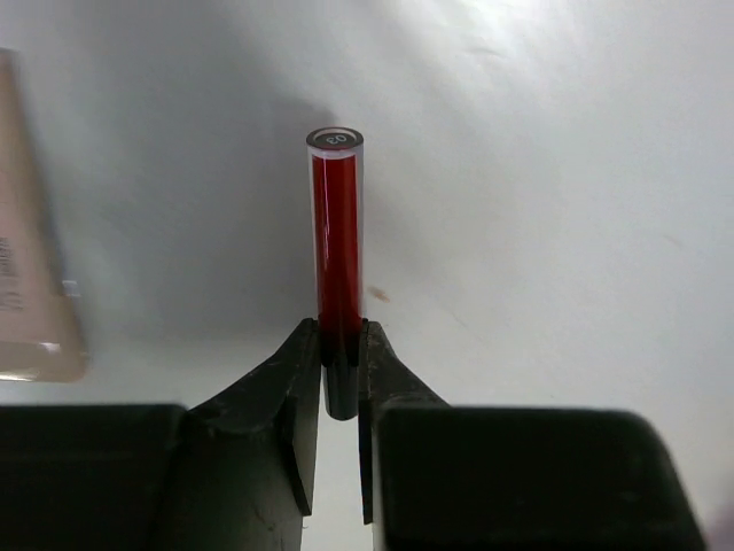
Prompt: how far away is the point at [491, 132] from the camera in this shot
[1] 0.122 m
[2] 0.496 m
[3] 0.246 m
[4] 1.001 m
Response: [1]

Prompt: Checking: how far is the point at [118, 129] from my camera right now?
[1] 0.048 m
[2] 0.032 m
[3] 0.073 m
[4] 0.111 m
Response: [4]

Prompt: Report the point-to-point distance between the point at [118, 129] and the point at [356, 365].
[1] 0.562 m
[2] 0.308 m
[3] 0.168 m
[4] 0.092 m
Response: [4]

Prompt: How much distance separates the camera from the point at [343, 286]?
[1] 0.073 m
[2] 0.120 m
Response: [2]

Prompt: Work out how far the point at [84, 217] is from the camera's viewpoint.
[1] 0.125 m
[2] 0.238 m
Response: [1]

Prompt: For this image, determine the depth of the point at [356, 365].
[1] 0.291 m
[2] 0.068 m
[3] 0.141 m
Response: [3]

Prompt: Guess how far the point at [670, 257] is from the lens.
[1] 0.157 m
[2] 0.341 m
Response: [1]

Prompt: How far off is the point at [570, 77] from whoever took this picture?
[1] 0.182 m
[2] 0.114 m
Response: [2]

